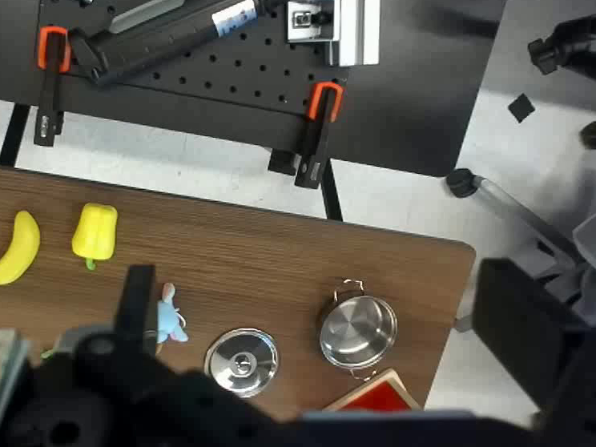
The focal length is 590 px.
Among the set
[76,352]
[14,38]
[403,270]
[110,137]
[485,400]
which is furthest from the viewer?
[485,400]

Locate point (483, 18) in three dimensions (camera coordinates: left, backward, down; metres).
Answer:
(-0.203, -0.684, -0.228)

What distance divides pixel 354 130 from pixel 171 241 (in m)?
0.246

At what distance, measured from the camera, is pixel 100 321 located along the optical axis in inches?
27.07

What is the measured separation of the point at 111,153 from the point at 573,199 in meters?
1.205

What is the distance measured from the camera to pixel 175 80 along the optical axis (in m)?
0.613

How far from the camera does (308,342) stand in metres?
0.763

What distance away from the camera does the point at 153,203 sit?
670mm

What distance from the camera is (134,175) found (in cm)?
134.8

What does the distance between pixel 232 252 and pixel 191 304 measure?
0.268 feet

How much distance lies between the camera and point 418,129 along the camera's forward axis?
2.260 ft

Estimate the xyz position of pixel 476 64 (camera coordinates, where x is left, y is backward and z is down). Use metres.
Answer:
(-0.198, -0.694, -0.179)

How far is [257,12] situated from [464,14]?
0.239 m

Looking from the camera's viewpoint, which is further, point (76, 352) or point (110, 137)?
point (110, 137)

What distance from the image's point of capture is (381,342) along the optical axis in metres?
0.773

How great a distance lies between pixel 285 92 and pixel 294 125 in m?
0.039

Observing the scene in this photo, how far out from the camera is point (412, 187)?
154.0 centimetres

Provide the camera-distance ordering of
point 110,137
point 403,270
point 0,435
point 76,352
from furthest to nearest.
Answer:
point 110,137 → point 403,270 → point 76,352 → point 0,435

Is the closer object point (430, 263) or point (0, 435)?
point (0, 435)

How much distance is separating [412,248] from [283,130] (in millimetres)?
235

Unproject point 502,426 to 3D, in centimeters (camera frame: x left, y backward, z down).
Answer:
(-3.4, -10.3, 3.4)

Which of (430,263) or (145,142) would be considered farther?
(145,142)

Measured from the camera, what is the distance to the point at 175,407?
0.301 ft
